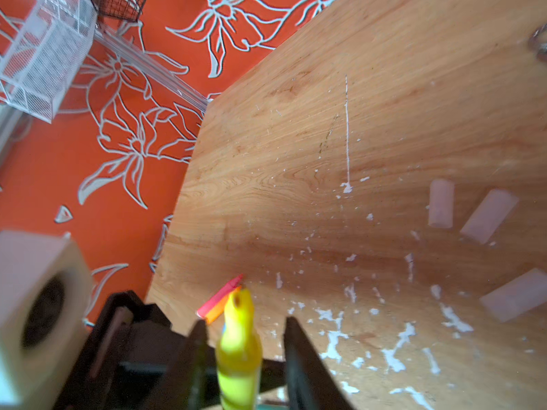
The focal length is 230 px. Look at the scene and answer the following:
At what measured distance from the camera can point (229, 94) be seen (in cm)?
66.8

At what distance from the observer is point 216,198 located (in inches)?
20.06

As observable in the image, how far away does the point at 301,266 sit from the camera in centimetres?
29.4

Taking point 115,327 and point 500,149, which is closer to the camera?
point 115,327

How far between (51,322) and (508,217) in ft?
0.87

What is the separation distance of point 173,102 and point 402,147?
73.8 centimetres

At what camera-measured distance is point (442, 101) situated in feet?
0.80

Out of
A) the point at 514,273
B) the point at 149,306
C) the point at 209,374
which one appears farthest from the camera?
the point at 514,273

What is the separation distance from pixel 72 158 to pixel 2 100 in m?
0.17

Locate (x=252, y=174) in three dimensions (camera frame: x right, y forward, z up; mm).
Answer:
(-43, 437, 55)

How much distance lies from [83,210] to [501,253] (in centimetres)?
76.2

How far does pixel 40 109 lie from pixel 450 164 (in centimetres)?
73.0

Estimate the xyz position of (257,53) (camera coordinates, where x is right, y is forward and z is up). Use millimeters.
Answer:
(-46, 597, 377)

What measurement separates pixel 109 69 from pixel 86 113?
14.7 centimetres

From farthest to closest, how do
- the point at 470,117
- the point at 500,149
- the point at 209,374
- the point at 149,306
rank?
1. the point at 470,117
2. the point at 500,149
3. the point at 149,306
4. the point at 209,374

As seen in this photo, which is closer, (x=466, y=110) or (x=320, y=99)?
(x=466, y=110)

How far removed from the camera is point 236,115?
0.58 meters

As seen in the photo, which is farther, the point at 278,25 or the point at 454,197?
the point at 278,25

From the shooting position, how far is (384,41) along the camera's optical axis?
318 millimetres

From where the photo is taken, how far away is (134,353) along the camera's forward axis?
0.340ft

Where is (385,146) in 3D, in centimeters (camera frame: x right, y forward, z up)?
(12.1, 26.9, 6.1)

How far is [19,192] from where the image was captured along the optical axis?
0.47 meters

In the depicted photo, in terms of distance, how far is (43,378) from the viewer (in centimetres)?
5.8
